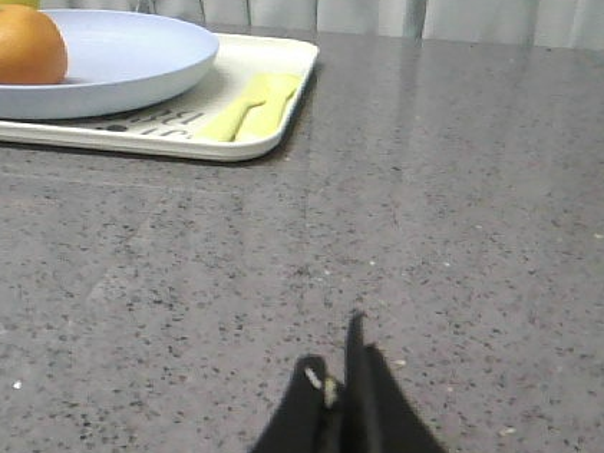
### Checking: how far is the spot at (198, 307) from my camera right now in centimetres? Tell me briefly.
That's 28.8 cm.

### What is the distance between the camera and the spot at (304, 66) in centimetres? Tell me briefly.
The spot at (304, 66) sits about 60.0 cm away.

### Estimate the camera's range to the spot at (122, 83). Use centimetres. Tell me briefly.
About 43.7 cm.

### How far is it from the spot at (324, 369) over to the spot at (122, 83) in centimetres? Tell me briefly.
About 36.7 cm.

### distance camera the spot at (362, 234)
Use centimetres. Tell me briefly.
It's 34.7 cm away.

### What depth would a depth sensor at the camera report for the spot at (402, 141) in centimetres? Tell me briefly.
It's 46.3 cm away.

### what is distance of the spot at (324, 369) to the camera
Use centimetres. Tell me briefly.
Approximately 10.6 cm.

